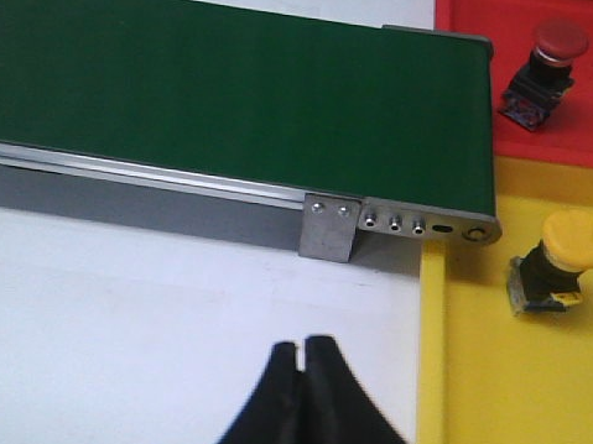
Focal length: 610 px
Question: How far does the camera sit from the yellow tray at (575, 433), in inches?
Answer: 13.7in

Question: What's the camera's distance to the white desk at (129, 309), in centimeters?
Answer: 37.8cm

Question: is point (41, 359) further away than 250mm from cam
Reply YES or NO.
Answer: YES

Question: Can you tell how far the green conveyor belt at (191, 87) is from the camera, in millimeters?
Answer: 388mm

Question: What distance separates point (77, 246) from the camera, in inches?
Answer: 15.8in

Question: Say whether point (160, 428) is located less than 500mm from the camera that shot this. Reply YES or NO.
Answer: YES

